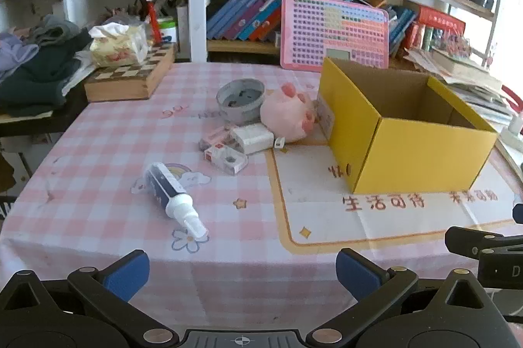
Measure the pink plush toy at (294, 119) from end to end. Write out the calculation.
Real size ~ 8.1 cm
Opposite edges: (271, 93), (307, 134)
Size in pixels = sqrt((307 - 271)**2 + (134 - 93)**2) = 55 px
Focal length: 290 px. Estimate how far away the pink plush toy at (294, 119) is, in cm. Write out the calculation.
Distance from the camera = focal length * real size / size in pixels = 290 * 8.1 / 55 = 42.7 cm
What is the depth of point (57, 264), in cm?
29.7
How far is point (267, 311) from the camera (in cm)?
33.2
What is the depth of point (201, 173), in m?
0.387
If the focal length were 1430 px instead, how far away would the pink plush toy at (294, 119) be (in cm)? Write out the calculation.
Distance from the camera = focal length * real size / size in pixels = 1430 * 8.1 / 55 = 210.6 cm
